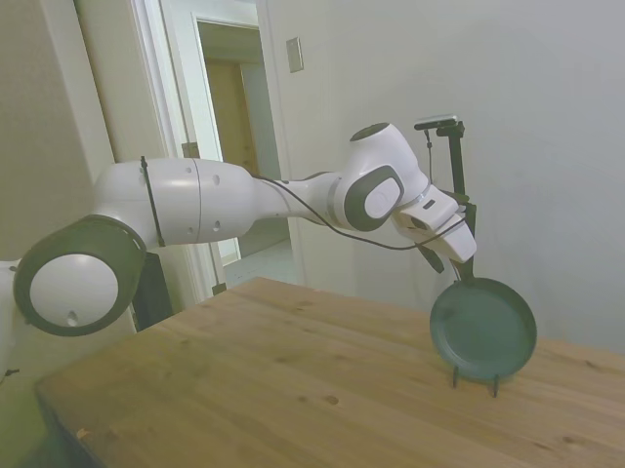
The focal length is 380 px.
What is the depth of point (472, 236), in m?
0.603
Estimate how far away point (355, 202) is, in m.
0.553
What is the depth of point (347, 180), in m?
0.568
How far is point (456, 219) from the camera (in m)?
0.599
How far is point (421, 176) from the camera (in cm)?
62.1
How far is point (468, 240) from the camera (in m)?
0.602
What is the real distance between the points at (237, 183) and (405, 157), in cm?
27.4
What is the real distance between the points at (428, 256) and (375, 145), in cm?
29.0
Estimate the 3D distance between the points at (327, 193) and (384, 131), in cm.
12.7
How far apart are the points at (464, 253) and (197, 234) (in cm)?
40.6
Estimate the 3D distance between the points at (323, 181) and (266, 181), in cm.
9.4
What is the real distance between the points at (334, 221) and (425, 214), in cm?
14.3
